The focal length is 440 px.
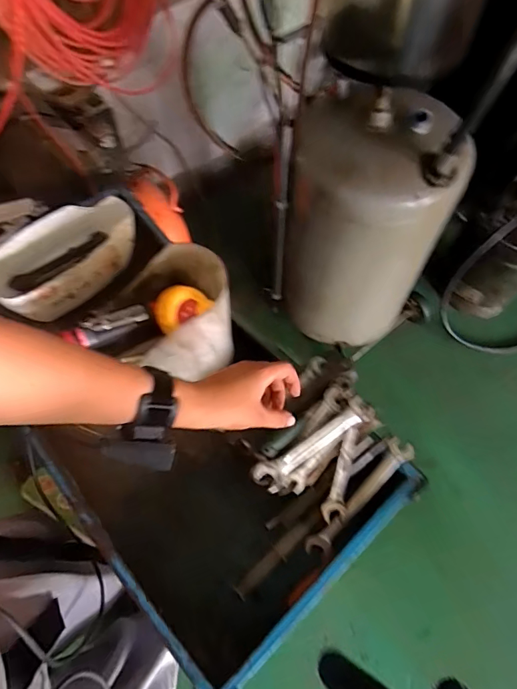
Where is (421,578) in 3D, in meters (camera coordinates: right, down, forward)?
(0.472, 0.677, 1.262)

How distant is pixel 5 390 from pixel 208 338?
1.039 feet

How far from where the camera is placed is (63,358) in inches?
13.53

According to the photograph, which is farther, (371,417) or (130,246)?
(130,246)

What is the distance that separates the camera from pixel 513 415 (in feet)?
4.421

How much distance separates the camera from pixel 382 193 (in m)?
0.831

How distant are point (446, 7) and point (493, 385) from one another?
42.85 inches

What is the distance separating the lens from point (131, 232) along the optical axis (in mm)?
721

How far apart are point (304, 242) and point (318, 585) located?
30.00 inches

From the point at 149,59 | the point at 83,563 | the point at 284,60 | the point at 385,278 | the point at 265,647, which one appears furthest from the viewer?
the point at 149,59

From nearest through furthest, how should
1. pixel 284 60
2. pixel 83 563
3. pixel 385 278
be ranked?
1. pixel 83 563
2. pixel 284 60
3. pixel 385 278

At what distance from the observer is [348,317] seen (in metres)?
1.179

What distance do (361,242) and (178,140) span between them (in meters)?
0.899

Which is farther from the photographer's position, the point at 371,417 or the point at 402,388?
the point at 402,388

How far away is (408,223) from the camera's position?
861 mm

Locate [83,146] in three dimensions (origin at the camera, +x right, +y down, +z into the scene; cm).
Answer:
(-37.4, -42.2, 93.1)

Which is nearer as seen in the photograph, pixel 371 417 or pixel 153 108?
pixel 371 417

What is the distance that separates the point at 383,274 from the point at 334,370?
49.4 cm

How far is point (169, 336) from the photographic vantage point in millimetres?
603

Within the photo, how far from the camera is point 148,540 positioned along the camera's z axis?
60.4cm

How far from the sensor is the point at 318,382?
59.4 cm

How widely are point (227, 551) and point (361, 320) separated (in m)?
0.760

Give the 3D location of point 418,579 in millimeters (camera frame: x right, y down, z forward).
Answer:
(462, 681, 1263)
